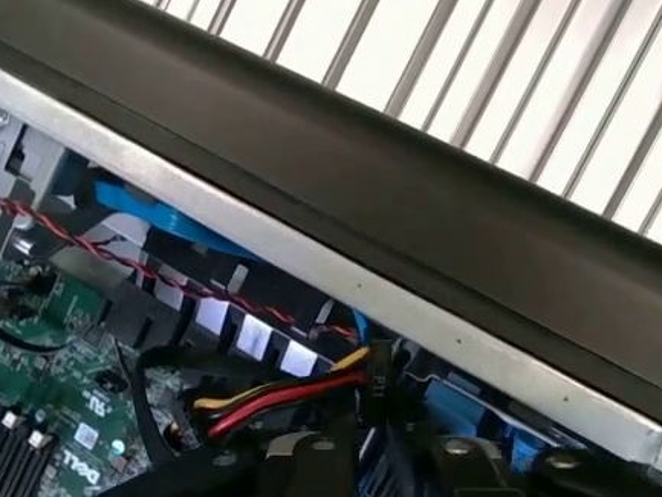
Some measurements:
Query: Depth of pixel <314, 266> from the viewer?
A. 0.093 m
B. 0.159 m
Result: B
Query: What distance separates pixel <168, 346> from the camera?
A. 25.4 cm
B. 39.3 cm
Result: A
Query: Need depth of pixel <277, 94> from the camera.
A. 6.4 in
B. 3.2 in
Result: A
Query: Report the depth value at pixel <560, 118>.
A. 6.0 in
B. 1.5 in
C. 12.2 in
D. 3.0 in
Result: C
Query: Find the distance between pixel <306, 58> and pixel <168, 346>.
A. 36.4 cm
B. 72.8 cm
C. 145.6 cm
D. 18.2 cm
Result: D
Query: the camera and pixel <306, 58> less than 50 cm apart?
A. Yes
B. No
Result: A
